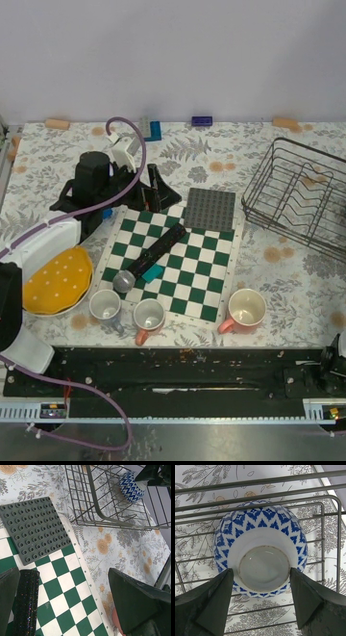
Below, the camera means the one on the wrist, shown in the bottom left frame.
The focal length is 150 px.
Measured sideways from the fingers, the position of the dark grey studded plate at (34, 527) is 6.3 cm to the left.
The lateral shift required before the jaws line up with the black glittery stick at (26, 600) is 6.2 cm to the left.
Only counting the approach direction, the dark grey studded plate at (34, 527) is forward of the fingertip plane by 16.9 cm.
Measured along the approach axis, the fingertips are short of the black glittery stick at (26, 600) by 2.0 cm.
